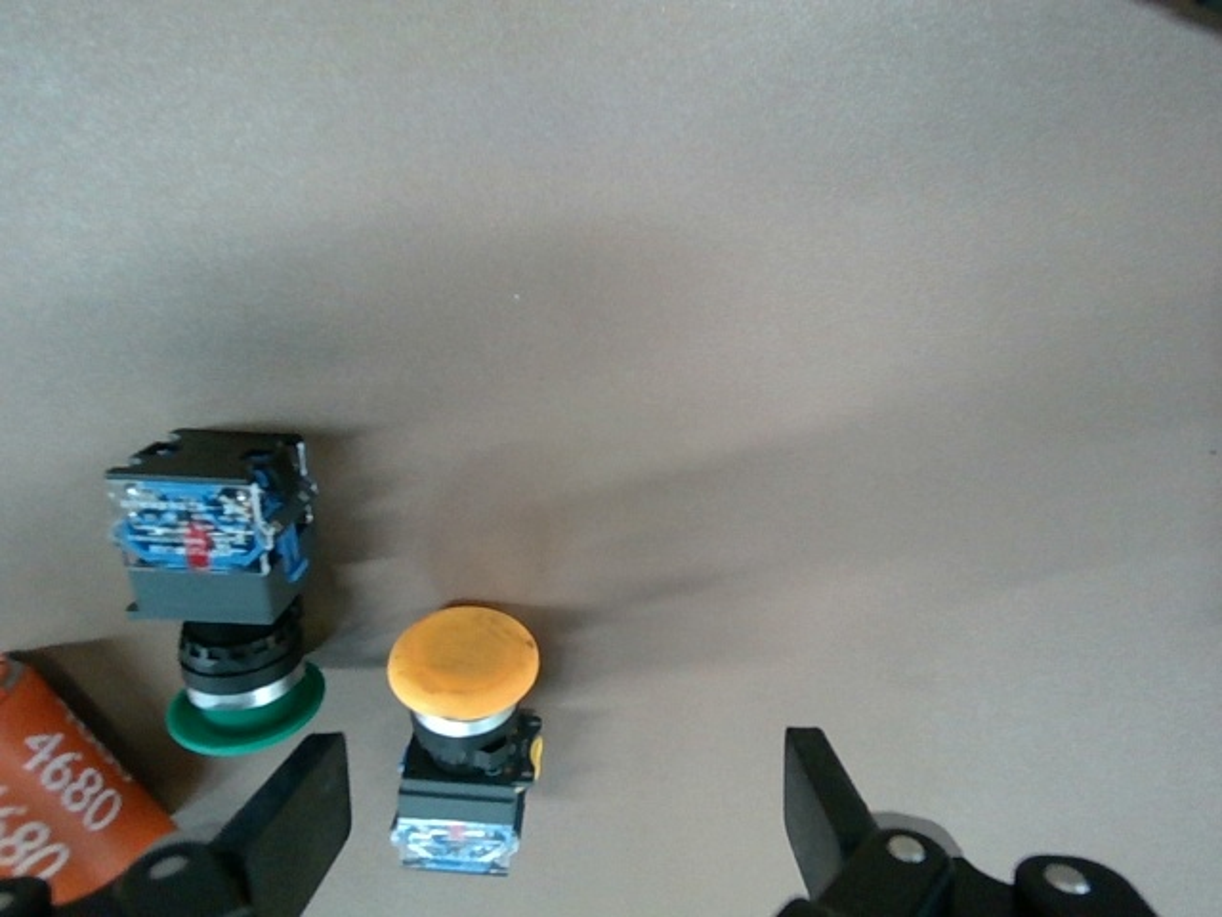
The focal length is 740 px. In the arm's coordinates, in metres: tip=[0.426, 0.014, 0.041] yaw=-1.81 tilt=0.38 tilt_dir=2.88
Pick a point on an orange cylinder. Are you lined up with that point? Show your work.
Orange cylinder: at (79, 820)
Spot straight below the gripper: (581, 604)
Gap right in the image ~ -0.143 m
Gap up in the image ~ -0.051 m
Image right, in the arm's axes = (cos(yaw), sin(yaw)) = (cos(-1.81), sin(-1.81)) = (-0.237, -0.972)
Image up, in the arm's axes = (-sin(yaw), cos(yaw)) = (0.972, -0.237)
Move = gap right * image right + gap up * image up = -0.143 * (-0.237, -0.972) + (-0.051) * (0.972, -0.237) = (-0.016, 0.151) m
Goal = tip + move = (0.426, 0.014) + (-0.016, 0.151) = (0.410, 0.165) m
Length of the move = sqrt((-0.016)**2 + 0.151**2) = 0.152 m
Lined up (within 0.02 m)? 0.152 >= 0.02, so no
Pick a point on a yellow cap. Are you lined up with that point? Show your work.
Yellow cap: at (464, 663)
Spot straight below the gripper: (581, 604)
Gap right in the image ~ -0.029 m
Gap up in the image ~ 0.000 m
Image right, in the arm's axes = (cos(yaw), sin(yaw)) = (cos(-1.81), sin(-1.81)) = (-0.237, -0.972)
Image up, in the arm's axes = (-sin(yaw), cos(yaw)) = (0.972, -0.237)
Move = gap right * image right + gap up * image up = -0.029 * (-0.237, -0.972) + 0.000 * (0.972, -0.237) = (0.007, 0.028) m
Goal = tip + move = (0.426, 0.014) + (0.007, 0.028) = (0.433, 0.042) m
Length of the move = sqrt(0.007**2 + 0.028**2) = 0.029 m
Lined up (within 0.02 m)? 0.029 >= 0.02, so no
